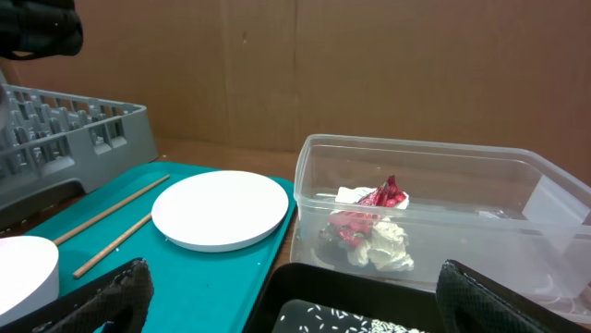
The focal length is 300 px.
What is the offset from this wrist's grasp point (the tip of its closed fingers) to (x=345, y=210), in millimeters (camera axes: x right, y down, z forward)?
(50, 8, 190)

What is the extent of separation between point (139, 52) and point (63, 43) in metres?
0.346

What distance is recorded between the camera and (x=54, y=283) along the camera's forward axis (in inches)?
10.49

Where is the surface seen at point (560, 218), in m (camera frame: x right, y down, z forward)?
(0.309, 0.062, 0.341)

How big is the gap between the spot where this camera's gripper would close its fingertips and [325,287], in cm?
21.6

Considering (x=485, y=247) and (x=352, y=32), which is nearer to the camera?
(x=485, y=247)

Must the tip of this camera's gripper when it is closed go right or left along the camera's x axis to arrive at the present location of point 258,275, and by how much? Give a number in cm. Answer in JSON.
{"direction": "left", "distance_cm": 3.8}

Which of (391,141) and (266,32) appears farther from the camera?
(266,32)

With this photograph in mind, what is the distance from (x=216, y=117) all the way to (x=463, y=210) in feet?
1.657

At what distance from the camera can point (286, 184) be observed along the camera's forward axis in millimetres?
488

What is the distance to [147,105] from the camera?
0.695 metres

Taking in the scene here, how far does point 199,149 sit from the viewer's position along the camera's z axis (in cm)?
65.4

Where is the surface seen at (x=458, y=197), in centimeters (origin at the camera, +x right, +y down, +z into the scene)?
(24.9, 4.9, 44.7)

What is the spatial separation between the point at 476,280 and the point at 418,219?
0.209 metres

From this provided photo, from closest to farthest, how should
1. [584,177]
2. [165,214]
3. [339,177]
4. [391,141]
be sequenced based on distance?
[165,214] < [391,141] < [339,177] < [584,177]

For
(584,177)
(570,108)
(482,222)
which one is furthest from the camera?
(584,177)

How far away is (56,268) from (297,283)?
0.224 m

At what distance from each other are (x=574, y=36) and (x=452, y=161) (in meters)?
0.275

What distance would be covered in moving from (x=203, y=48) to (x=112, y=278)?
1.967ft

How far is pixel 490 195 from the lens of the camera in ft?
1.428

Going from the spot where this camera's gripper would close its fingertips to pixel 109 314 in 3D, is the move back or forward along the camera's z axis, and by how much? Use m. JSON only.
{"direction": "back", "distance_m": 0.020}

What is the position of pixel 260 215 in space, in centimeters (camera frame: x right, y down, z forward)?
(-4.5, 7.0, 41.9)

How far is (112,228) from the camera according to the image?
39.3 centimetres

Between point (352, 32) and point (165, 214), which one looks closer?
point (165, 214)

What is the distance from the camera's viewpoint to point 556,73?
1.558 ft

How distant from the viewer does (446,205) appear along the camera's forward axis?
45.2 cm

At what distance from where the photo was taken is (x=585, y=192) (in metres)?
0.314
